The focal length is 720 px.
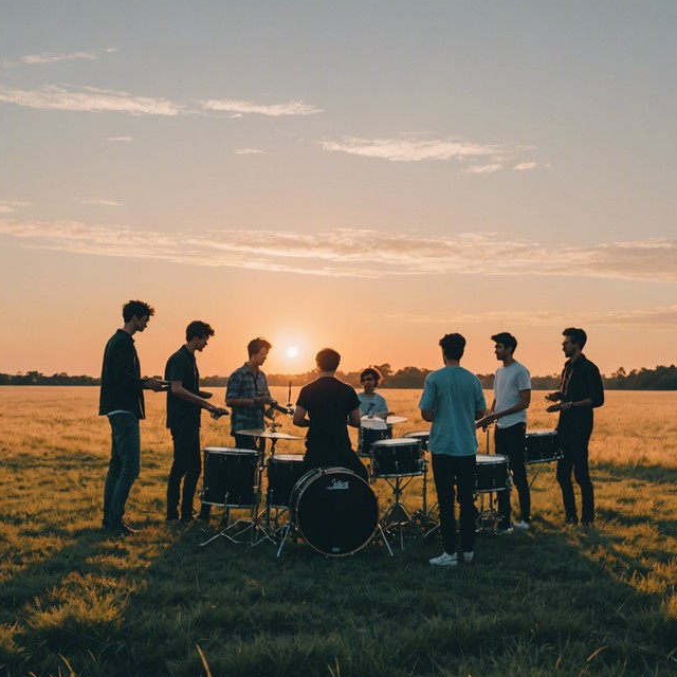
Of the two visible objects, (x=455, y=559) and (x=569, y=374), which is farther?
(x=569, y=374)

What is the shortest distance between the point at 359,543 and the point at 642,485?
8624 mm

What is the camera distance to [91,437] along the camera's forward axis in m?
22.6

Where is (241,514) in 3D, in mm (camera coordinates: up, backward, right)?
(-2612, -10627, -1431)

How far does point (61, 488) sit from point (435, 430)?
8283 mm

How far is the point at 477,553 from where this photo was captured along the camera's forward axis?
8056mm

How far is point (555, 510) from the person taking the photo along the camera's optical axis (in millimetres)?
10858

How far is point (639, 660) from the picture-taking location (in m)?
4.74

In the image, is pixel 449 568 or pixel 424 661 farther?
pixel 449 568

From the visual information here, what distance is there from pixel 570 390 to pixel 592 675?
5761mm

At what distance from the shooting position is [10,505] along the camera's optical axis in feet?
36.5

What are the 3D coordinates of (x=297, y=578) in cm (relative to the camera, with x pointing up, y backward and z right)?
(-231, -690, -39)

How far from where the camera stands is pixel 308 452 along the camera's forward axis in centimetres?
783

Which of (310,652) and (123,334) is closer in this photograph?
(310,652)

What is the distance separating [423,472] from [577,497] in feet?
15.4

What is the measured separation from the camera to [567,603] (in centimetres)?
600

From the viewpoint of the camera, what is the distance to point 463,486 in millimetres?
7724

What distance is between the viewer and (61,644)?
16.3 ft

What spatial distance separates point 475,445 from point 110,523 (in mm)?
4730

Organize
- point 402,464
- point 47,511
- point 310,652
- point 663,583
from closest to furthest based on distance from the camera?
point 310,652, point 663,583, point 402,464, point 47,511

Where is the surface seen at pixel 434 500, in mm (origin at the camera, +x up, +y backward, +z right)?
(-2704, -11903, 1590)

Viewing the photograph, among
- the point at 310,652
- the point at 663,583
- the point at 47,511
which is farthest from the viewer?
the point at 47,511

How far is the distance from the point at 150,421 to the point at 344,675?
88.6ft
